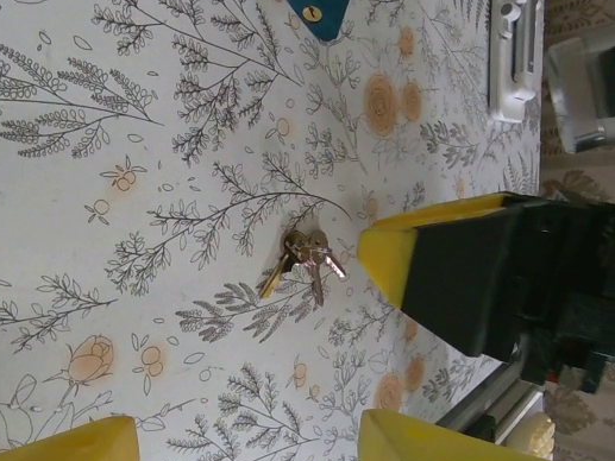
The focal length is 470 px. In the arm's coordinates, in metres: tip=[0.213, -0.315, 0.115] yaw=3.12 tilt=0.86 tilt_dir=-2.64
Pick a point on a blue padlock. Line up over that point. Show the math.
Blue padlock: at (321, 5)
Where the gripper would land: (51, 353)
Offset right in the picture ≈ 0.133 m
Offset up in the picture ≈ 0.156 m
Picture right, in the arm's axes = (cos(yaw), sin(yaw)) = (cos(3.12), sin(3.12)) = (-1.000, 0.022)
Picture up, in the arm's axes = (-sin(yaw), cos(yaw)) = (-0.022, -1.000)
Move = offset right * picture right + offset up * picture up = 0.133 * (-1.000, 0.022) + 0.156 * (-0.022, -1.000) = (-0.136, -0.153) m
Target = tip + move = (0.213, -0.315) + (-0.136, -0.153) = (0.077, -0.468) m
Distance to move = sqrt((-0.136)^2 + (-0.153)^2) = 0.205 m
Lined up to begin with (within 0.02 m)? 0.205 >= 0.02, so no
